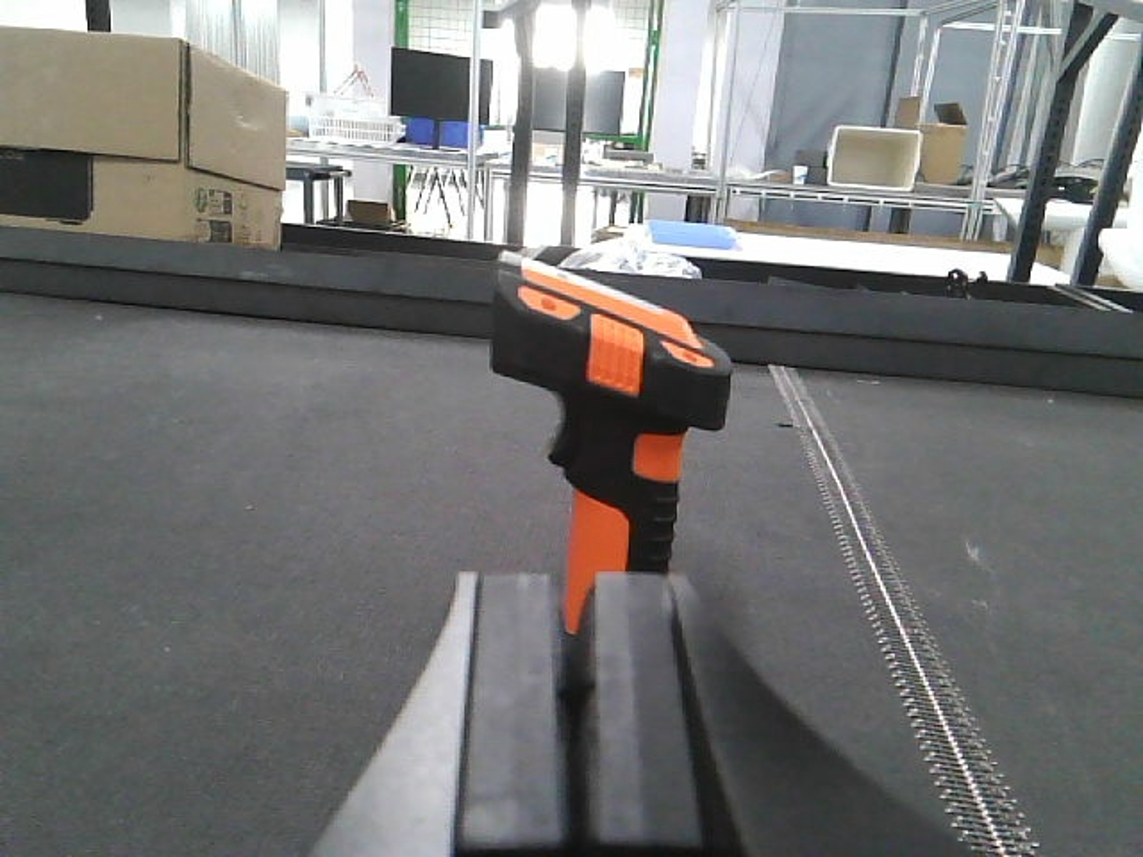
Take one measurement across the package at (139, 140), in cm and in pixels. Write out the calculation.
Actual span ≈ 21.5 cm
Edge pixels: (132, 234), (148, 38)
Span in pixels = √((148 - 132)² + (234 - 38)²) = 197 px
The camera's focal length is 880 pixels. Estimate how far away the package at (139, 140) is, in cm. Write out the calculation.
Depth = focal length · actual span / span in pixels = 880 · 21.5 / 197 = 96.0 cm
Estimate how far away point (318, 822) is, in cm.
31.0
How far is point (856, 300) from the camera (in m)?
0.933
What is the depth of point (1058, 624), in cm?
46.8
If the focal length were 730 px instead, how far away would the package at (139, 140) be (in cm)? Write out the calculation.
Depth = focal length · actual span / span in pixels = 730 · 21.5 / 197 = 79.7 cm
